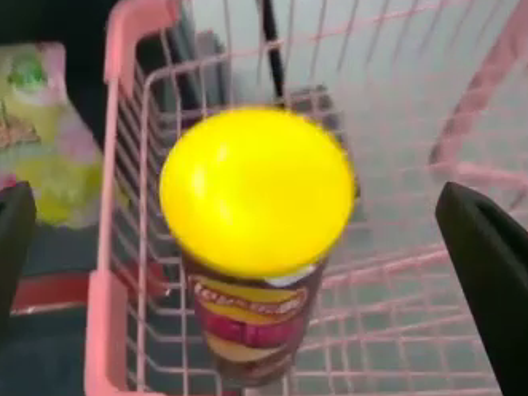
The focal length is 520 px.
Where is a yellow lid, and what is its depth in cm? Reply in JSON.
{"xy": [256, 179], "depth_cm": 17.4}
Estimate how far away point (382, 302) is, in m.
0.91
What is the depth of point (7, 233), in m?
0.10
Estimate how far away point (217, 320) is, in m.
0.23
